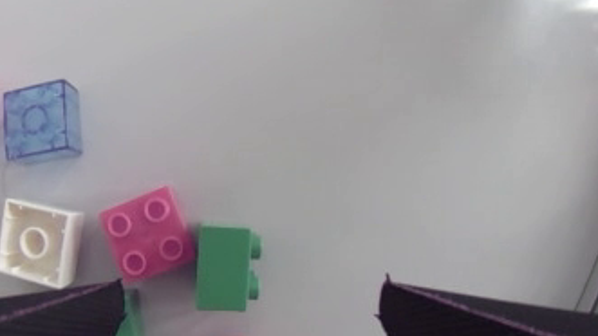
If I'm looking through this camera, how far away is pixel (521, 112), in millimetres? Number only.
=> 214
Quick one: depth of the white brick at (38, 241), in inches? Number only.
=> 5.7
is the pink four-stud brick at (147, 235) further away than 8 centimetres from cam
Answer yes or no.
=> yes
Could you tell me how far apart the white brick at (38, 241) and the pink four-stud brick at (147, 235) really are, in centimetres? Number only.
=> 5.0
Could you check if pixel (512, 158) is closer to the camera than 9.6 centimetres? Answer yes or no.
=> no
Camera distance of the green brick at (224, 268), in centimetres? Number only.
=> 14.2
